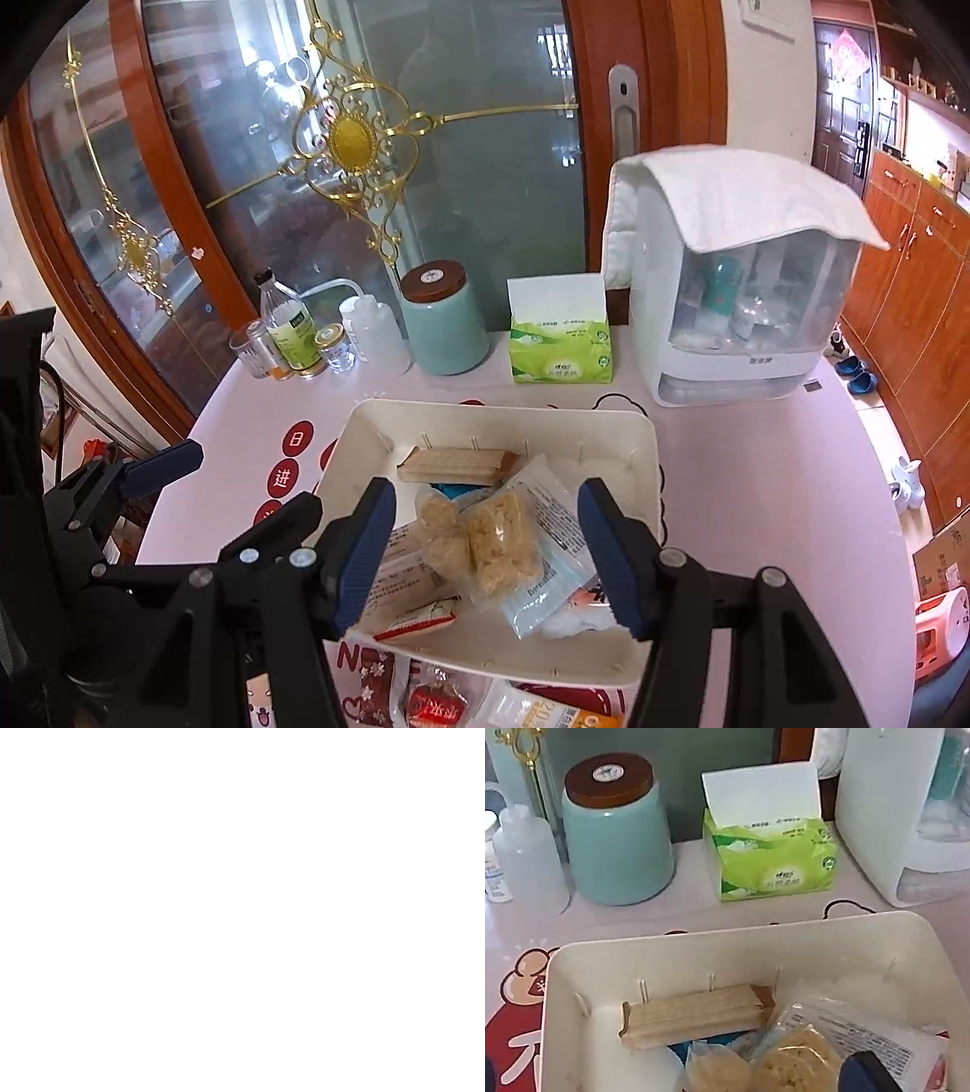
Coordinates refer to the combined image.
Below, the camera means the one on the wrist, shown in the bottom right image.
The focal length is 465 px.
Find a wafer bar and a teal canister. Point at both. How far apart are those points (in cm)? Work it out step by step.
Wafer bar: pixel (696, 1016), depth ≈ 37.0 cm
Teal canister: pixel (618, 830), depth ≈ 42.8 cm
Gap across the image ≈ 17.6 cm
Depth gap = 42.8 - 37.0 = 5.8 cm
Distance = sqrt(gap across the image^2 + depth gap^2) = sqrt(17.6^2 + 5.8^2) = 18.5 cm
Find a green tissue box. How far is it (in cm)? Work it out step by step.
Pixel: (771, 857)
Edges: (761, 765), (777, 895)
Apparent size = sqrt((777 - 761)^2 + (895 - 765)^2) = 131 px
Actual size ≈ 13.9 cm
Depth = focal length * actual size / apparent size = 465 * 13.9 / 131 = 49.3 cm
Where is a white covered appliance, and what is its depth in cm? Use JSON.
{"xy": [952, 774], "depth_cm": 34.7}
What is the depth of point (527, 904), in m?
0.484
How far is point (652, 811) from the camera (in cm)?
43.4
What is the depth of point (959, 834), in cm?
37.8
